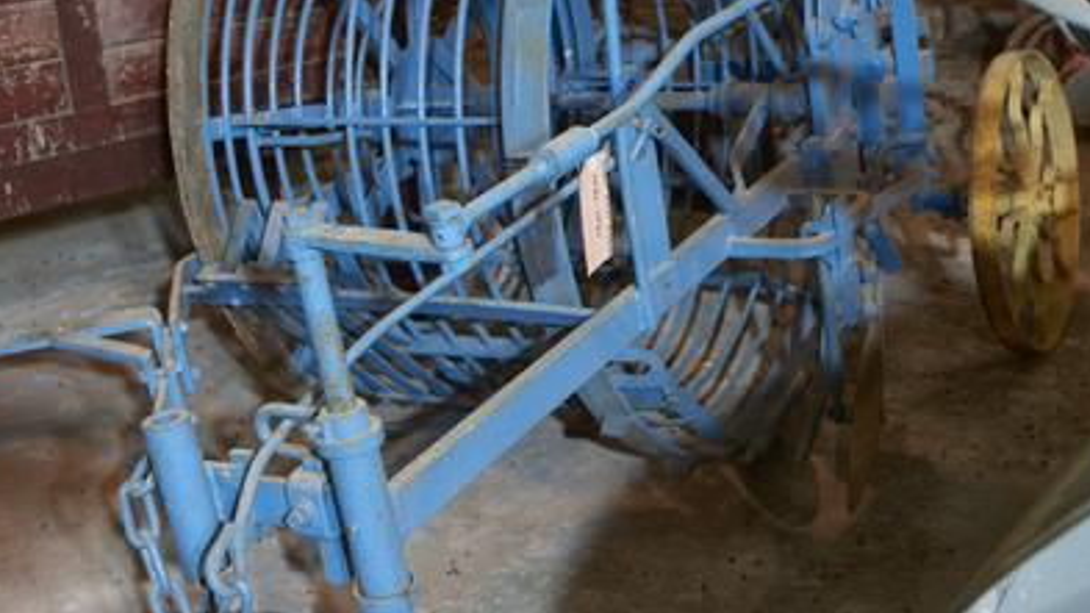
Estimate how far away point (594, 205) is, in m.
2.912
